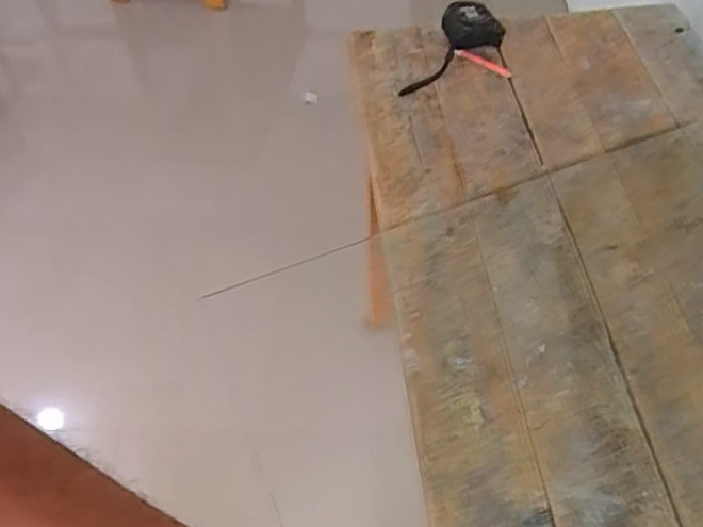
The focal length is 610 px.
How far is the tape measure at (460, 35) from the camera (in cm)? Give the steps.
Endpoints: (399, 91), (505, 35)
True span ~ 15.5 cm
Apparent span = sqrt((505 - 399)**2 + (91 - 35)**2) = 120 px
Distance from the camera = focal length * true span / apparent span = 610 * 15.5 / 120 = 78.8 cm
